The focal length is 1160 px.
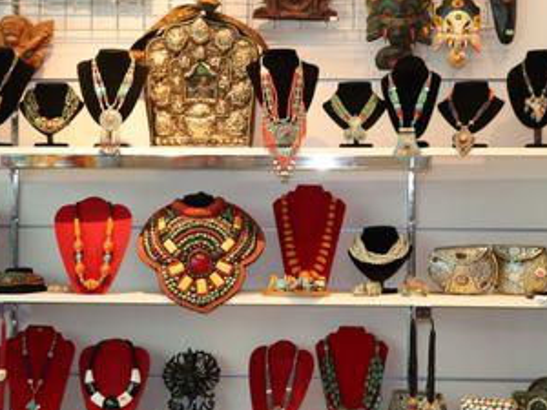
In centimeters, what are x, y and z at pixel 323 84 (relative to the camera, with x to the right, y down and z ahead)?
(15, -37, 357)

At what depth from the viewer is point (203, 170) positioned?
3574mm

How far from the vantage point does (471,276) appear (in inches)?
131

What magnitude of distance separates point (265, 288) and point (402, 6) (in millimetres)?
930

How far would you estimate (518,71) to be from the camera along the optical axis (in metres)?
3.35

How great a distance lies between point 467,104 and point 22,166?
4.37 ft

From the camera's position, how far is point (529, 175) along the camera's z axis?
3.56 m

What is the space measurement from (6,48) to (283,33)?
2.77 feet

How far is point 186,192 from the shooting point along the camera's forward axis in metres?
3.58

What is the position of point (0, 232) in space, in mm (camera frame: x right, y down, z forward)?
(-846, 85, 3579)

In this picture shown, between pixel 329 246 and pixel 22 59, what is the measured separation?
41.5 inches

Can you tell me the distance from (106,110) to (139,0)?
467mm

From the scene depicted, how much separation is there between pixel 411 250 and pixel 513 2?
0.80m

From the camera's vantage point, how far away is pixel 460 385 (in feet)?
11.7

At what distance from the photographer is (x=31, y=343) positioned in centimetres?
345

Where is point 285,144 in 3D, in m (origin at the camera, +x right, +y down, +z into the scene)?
(0.03, -0.17, 3.26)

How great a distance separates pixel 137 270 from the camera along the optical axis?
11.7 feet

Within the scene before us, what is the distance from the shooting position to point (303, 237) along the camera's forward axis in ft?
11.3
